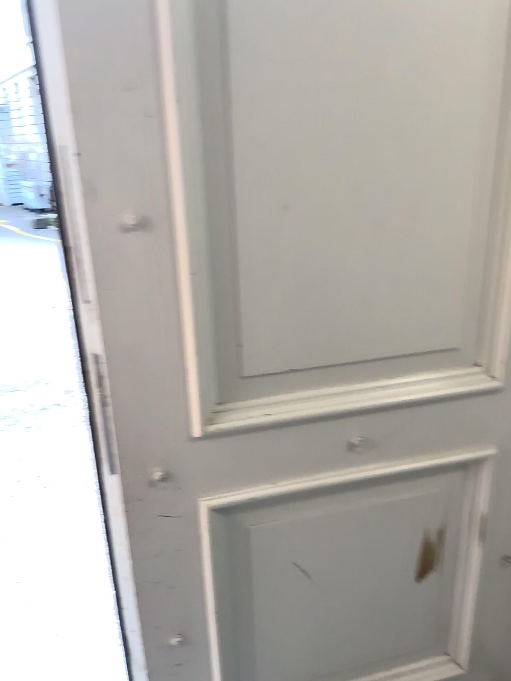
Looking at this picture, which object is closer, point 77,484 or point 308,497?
point 308,497

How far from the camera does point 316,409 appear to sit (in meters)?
0.95

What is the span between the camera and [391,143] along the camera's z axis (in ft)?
2.80

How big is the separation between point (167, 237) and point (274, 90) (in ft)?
0.82

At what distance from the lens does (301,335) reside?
917 millimetres

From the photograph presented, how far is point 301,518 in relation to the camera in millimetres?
1040

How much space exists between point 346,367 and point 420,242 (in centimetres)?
24

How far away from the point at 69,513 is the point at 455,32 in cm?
250

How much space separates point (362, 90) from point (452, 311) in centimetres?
40

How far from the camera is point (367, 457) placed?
3.33ft

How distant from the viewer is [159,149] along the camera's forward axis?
765mm

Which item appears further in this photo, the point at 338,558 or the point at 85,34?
the point at 338,558

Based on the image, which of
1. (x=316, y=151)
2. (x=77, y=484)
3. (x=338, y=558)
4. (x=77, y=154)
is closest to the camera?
(x=77, y=154)

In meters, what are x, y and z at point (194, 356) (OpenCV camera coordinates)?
(-0.09, 0.04, 0.86)

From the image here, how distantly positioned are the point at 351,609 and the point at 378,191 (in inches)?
32.4

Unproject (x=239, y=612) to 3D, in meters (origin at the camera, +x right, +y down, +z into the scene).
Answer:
(-0.03, 0.53, 1.08)

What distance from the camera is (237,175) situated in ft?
2.66

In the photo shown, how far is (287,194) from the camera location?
84 centimetres

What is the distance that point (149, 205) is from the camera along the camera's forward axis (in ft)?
2.58

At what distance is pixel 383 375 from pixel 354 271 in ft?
0.67

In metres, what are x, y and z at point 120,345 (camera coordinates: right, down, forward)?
(-0.20, 0.02, 0.84)

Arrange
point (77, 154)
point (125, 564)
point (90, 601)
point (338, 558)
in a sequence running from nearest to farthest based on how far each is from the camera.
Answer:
point (77, 154) → point (125, 564) → point (338, 558) → point (90, 601)
